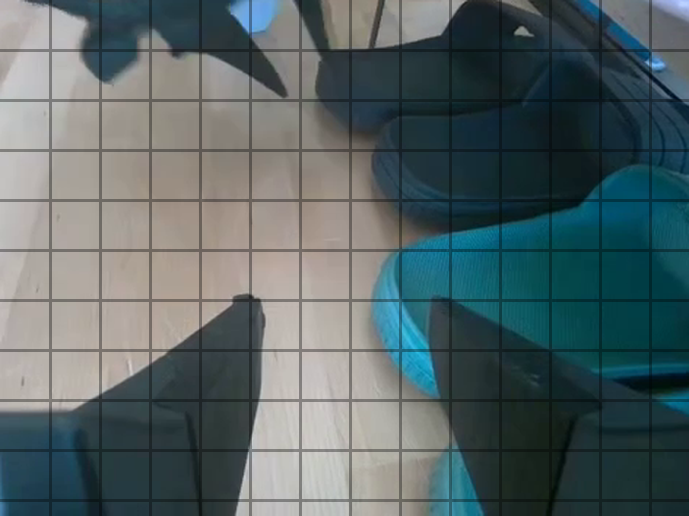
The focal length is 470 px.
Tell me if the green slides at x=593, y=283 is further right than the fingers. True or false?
True.
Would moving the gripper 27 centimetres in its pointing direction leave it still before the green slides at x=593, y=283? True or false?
False.
